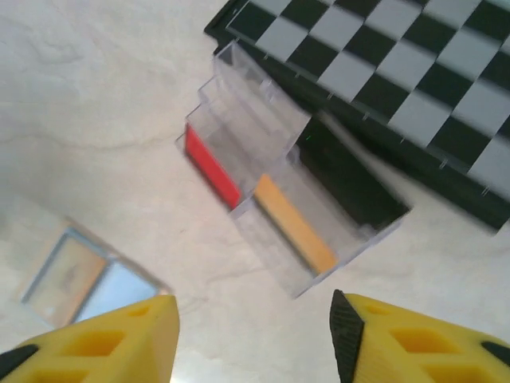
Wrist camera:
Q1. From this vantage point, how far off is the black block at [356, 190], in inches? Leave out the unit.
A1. 8.9

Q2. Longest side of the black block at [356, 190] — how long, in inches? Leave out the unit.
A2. 3.6

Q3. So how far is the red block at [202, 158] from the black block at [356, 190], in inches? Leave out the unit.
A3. 6.1

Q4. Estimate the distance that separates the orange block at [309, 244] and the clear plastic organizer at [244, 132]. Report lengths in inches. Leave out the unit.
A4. 4.7

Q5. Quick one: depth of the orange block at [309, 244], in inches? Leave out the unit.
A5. 10.1

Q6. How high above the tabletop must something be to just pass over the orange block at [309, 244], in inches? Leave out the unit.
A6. 2.7

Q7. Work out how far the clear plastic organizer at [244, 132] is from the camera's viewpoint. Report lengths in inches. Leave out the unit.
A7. 11.6

